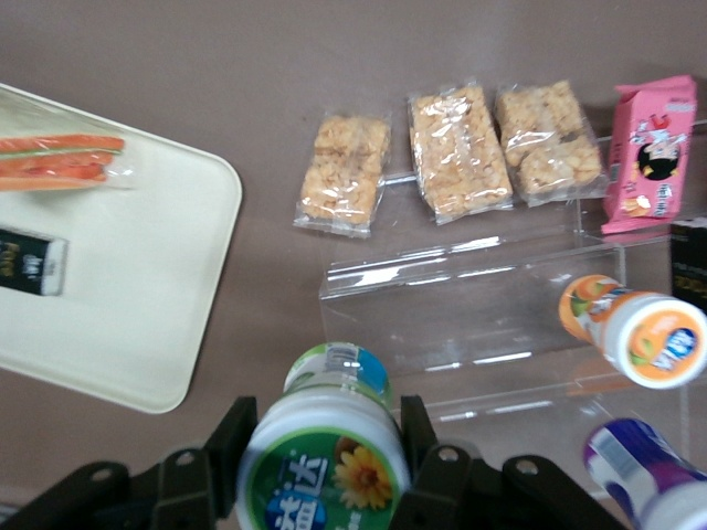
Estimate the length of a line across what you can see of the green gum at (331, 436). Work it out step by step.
Physical span ~ 4.5 cm
Edges: (252, 436), (399, 436)
Span in pixels = 399 - 252 = 147 px
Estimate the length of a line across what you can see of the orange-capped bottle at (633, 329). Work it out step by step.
Physical span ~ 5.1 cm
Edges: (620, 371), (646, 291)
Span in pixels = sqrt((646 - 620)**2 + (371 - 291)**2) = 84 px
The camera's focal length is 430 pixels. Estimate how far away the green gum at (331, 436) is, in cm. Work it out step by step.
Depth = focal length * physical span / span in pixels = 430 * 4.5 / 147 = 13.2 cm
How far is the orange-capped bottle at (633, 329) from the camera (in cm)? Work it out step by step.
Depth = focal length * physical span / span in pixels = 430 * 5.1 / 84 = 26.1 cm
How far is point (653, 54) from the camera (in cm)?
38.0
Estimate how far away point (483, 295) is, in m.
0.41
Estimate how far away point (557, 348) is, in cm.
42.0
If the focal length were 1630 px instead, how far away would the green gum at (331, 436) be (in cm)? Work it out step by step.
Depth = focal length * physical span / span in pixels = 1630 * 4.5 / 147 = 49.9 cm
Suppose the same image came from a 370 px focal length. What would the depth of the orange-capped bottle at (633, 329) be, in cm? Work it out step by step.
Depth = focal length * physical span / span in pixels = 370 * 5.1 / 84 = 22.5 cm
